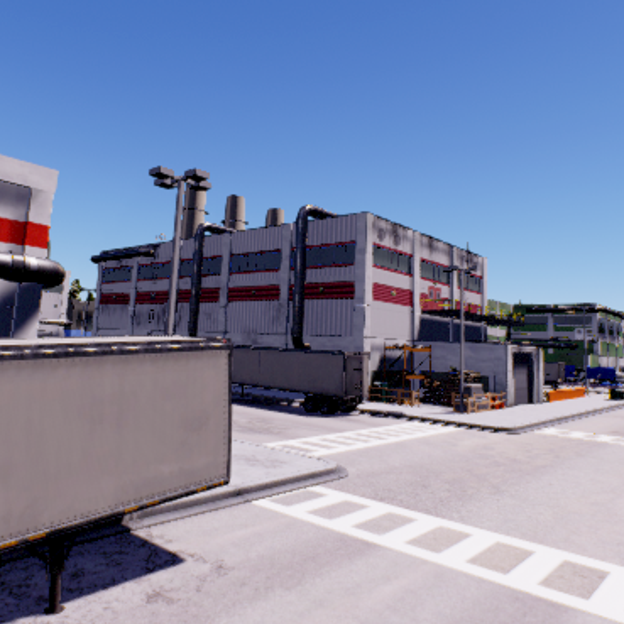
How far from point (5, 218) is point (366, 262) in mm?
27954

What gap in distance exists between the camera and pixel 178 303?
190 ft

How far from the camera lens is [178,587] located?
31.9ft

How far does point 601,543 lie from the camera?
45.1 feet

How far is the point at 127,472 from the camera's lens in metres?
9.25

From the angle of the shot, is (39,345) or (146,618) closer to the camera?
(39,345)

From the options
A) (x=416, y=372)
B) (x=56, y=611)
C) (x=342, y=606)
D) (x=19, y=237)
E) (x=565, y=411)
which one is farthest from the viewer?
(x=416, y=372)

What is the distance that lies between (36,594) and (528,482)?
15.9m

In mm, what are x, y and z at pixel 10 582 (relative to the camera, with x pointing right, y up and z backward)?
(-5135, -4547, -9374)

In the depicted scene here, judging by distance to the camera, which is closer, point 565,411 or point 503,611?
point 503,611

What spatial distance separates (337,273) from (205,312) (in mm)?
16716

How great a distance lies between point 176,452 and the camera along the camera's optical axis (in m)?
10.1

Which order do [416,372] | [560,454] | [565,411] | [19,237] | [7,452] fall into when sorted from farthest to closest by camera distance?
[416,372] > [565,411] > [560,454] > [19,237] > [7,452]

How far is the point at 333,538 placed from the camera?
41.8 feet

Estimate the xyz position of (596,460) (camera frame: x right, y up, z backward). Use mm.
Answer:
(12001, -6176, -24753)

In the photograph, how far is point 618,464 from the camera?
956 inches

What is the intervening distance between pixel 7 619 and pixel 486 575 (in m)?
8.43

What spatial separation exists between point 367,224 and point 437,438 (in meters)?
20.5

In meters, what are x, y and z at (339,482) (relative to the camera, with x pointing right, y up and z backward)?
(0.79, -5.30, -17.86)

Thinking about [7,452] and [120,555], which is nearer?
[7,452]

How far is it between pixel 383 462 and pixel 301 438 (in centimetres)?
526

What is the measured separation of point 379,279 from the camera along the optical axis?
45316 mm

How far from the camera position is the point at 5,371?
7.63m
